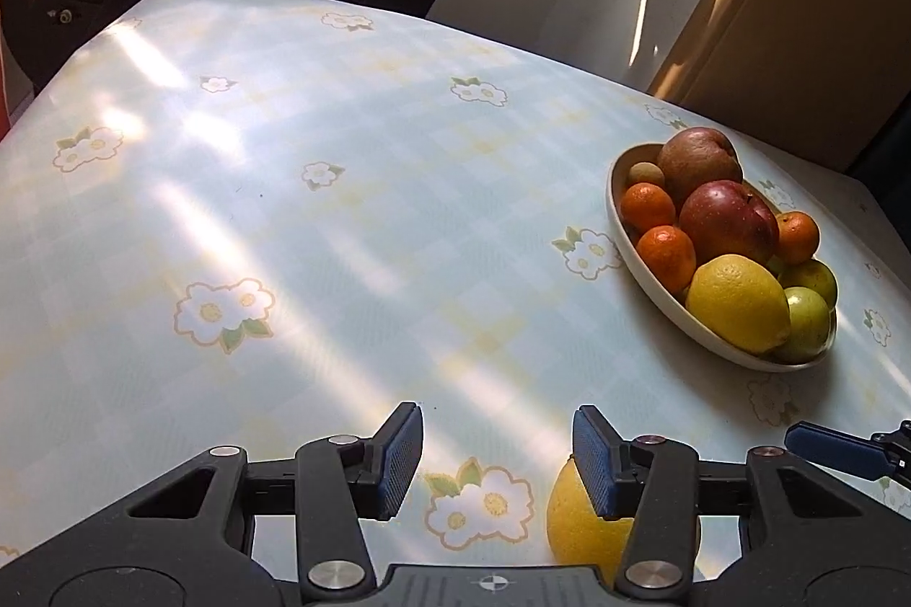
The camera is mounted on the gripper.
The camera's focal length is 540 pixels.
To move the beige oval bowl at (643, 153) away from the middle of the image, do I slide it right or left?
Right
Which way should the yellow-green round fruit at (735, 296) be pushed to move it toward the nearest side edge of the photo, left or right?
Right
